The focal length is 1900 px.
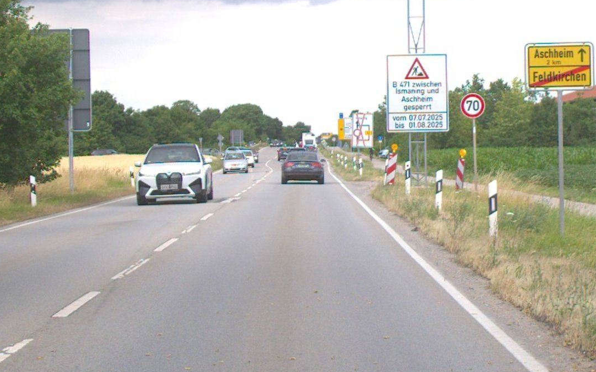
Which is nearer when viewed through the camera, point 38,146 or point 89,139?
point 38,146

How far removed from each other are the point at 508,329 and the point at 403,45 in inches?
1782

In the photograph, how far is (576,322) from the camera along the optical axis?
15.4 metres

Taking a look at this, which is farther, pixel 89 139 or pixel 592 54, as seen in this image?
pixel 89 139

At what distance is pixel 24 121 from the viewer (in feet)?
173

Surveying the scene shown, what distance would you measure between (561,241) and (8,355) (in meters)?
14.0

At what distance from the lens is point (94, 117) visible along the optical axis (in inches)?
2582

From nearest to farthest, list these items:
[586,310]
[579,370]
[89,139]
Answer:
[579,370] → [586,310] → [89,139]

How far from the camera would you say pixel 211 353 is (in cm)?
1417

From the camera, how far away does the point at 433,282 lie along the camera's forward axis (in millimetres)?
21761

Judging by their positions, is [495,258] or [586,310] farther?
[495,258]

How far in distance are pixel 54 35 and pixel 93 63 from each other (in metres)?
10.5

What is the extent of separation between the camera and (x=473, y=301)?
63.0 ft

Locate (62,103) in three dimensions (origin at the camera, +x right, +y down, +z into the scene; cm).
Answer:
(-660, -231, 5351)

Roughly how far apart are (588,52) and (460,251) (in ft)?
11.2

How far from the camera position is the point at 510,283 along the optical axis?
20568mm

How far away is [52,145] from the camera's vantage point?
55250mm

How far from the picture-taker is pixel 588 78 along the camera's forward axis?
88.6ft

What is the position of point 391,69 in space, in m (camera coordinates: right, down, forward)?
(3.02, -3.75, 61.32)

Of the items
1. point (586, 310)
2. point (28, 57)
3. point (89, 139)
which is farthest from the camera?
point (89, 139)

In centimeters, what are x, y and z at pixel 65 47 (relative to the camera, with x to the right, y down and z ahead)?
(-654, -387, 5342)

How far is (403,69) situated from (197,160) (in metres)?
9.94

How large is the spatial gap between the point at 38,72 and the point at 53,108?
1155mm
